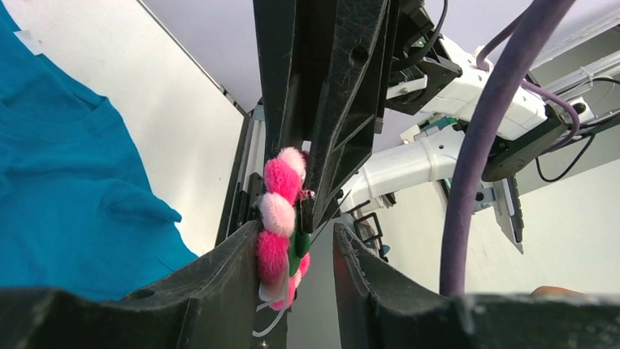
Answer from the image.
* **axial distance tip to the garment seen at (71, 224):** 84mm.
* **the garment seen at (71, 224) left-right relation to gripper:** Left.
